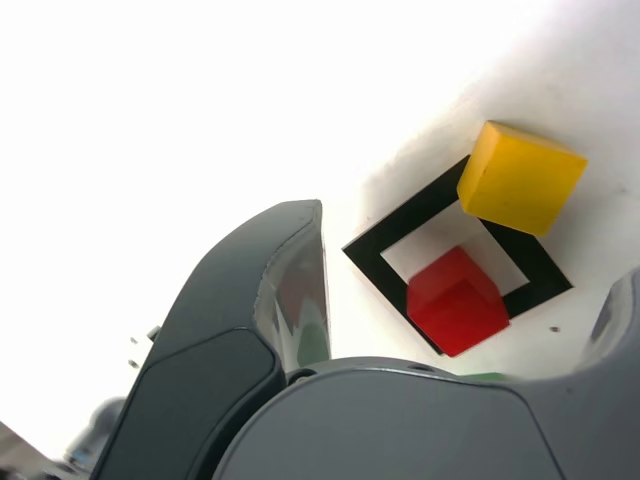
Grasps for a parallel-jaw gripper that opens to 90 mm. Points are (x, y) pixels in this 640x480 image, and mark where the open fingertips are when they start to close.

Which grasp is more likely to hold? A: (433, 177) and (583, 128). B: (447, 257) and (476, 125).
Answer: A

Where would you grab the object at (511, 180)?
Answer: [[487, 223], [525, 107]]

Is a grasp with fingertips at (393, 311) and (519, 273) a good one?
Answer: Yes

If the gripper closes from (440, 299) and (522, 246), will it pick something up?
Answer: No

